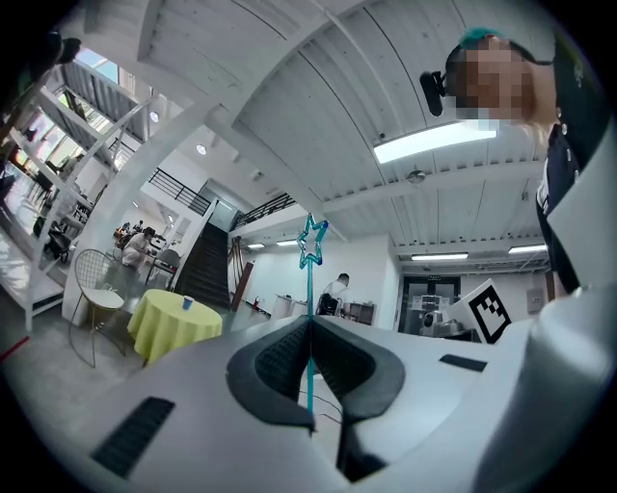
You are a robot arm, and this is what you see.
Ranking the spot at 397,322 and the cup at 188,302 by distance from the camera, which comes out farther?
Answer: The spot at 397,322 is deeper.
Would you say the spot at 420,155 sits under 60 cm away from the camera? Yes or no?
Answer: no
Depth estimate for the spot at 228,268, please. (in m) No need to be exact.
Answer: I'd estimate 4.24 m.
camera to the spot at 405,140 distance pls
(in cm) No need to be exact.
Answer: 95 cm.
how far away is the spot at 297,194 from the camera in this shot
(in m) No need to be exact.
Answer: Approximately 2.23 m.
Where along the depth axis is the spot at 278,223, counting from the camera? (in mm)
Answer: Roughly 3338 mm.
